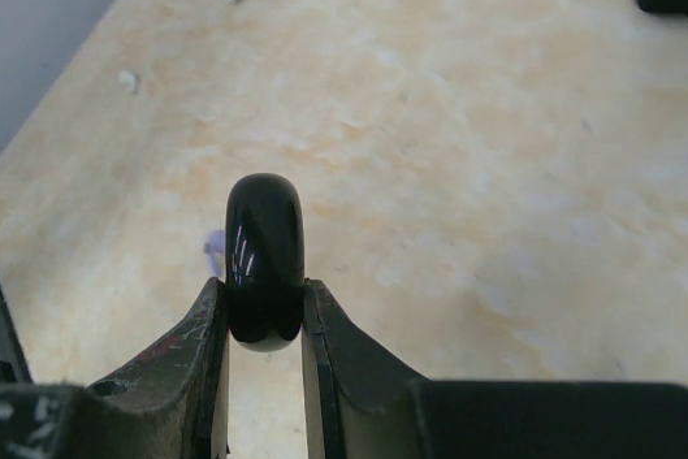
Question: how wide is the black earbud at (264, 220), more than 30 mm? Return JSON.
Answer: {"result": false}

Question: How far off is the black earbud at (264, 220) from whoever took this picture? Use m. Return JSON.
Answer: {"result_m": 0.13}

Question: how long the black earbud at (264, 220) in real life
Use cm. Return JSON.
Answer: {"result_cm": 5}

